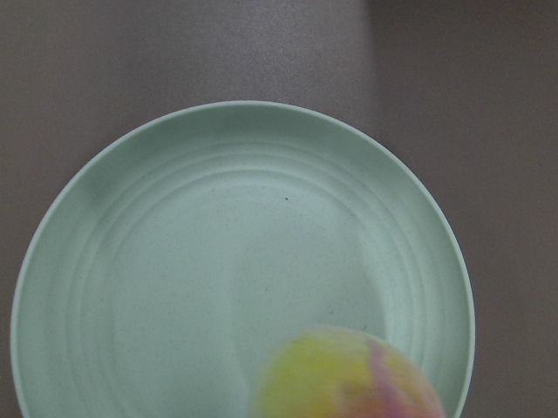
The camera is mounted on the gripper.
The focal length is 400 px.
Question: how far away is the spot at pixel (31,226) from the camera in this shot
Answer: 0.239m.

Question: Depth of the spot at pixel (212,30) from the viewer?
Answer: 0.251m.

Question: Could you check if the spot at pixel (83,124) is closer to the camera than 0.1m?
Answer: No.

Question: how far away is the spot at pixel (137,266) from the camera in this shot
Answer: 0.229m.

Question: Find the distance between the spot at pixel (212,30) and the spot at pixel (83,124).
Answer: 0.097m.

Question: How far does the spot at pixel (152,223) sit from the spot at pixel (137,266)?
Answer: 0.026m.

